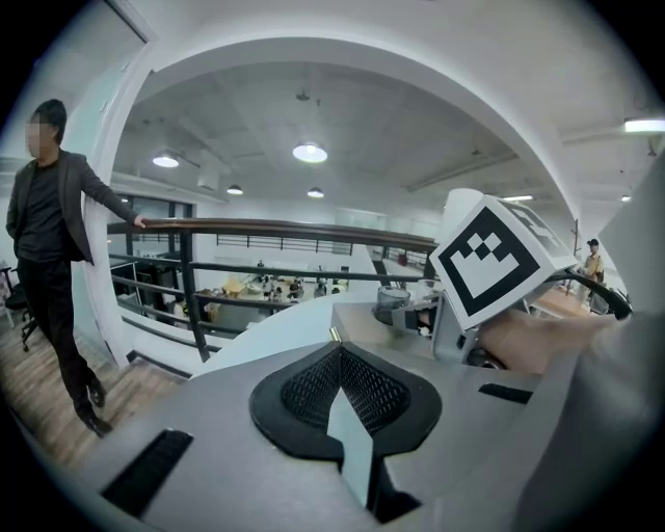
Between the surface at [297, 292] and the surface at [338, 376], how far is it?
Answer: 6.31m.
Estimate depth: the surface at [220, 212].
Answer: 4.81m.
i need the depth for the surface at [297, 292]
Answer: 6.13m.
